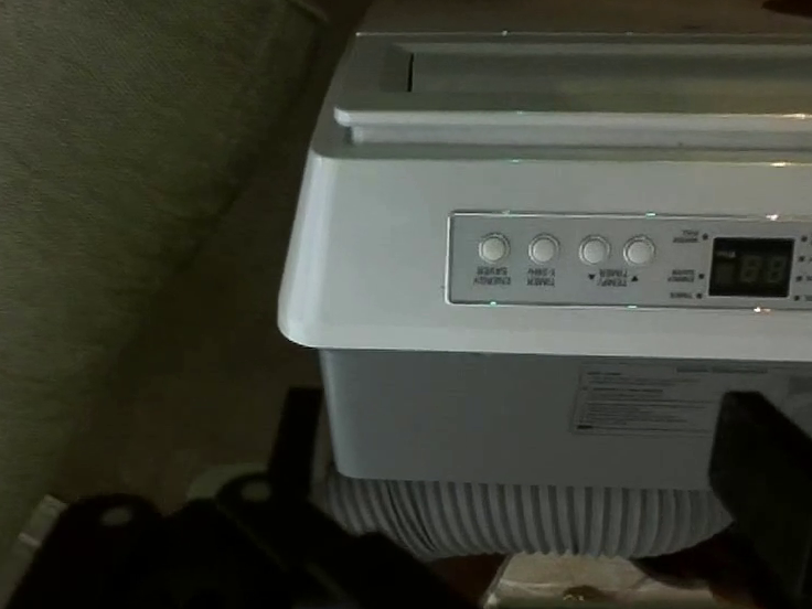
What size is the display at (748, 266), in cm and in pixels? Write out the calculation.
Physical span ≈ 3.8 cm
Edge pixels: (712, 266), (790, 268)
Apparent span = √((790 − 712)² + (268 − 266)²) = 78 px
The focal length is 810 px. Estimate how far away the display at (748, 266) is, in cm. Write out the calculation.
Distance from the camera = focal length × physical span ÷ apparent span = 810 × 3.8 ÷ 78 = 39.5 cm
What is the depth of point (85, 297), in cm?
59.4
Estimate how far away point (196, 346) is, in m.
1.392
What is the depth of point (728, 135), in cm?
40.4
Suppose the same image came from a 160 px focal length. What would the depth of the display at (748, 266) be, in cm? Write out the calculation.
Distance from the camera = focal length × physical span ÷ apparent span = 160 × 3.8 ÷ 78 = 7.8 cm
